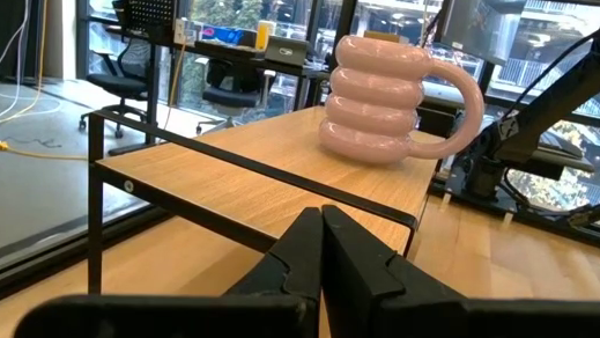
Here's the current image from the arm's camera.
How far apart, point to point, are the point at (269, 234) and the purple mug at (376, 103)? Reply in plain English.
The distance separating the point at (269, 234) and the purple mug at (376, 103) is roughly 0.165 meters.

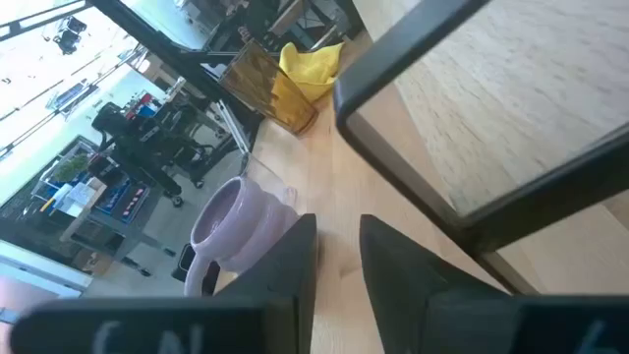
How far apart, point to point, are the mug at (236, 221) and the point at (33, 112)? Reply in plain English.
The distance separating the mug at (236, 221) and the point at (33, 112) is roughly 4.974 meters.

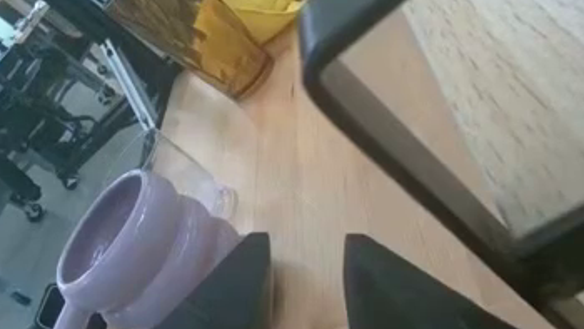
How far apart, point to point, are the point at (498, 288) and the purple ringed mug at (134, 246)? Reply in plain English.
The distance separating the point at (498, 288) and the purple ringed mug at (134, 246) is roughly 0.175 meters.

